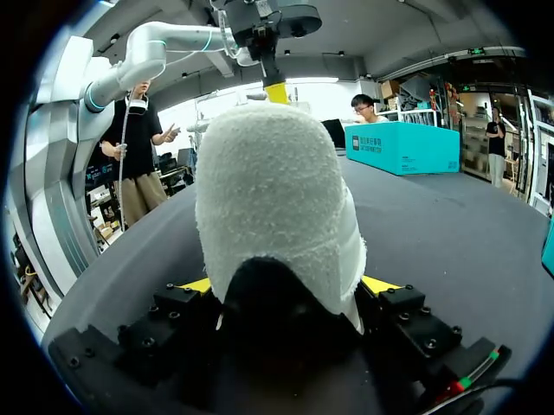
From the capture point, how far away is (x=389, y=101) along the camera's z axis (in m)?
3.67

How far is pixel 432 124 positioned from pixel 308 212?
12.329 feet

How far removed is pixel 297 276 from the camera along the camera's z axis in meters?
0.06

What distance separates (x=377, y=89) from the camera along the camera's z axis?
12.807 feet

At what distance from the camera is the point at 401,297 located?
6.3 centimetres

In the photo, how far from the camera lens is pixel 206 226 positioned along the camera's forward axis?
0.07 metres

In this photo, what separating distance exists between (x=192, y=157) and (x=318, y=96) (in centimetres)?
358.3

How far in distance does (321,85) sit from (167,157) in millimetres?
4410

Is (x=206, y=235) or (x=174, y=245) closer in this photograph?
(x=206, y=235)

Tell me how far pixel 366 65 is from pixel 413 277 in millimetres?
5864

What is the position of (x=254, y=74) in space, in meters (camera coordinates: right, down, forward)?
(-0.970, -3.654, 3.726)

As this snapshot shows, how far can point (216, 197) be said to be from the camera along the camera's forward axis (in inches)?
2.38

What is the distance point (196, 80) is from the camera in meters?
3.53

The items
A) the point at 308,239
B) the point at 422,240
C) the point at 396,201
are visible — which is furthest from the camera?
the point at 396,201

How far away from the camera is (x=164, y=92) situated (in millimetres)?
3453

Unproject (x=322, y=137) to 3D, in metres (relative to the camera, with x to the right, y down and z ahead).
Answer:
(0.012, -0.028, 0.063)

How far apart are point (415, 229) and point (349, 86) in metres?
5.32

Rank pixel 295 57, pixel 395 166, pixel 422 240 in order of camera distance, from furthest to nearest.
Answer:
pixel 295 57 > pixel 395 166 > pixel 422 240

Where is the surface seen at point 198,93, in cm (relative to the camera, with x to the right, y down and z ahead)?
(-251.0, -324.8, 370.8)

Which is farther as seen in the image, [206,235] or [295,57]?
[295,57]

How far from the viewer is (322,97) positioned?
399.8 centimetres

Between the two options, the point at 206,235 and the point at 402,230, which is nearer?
the point at 206,235

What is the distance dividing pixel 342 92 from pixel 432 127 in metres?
4.81
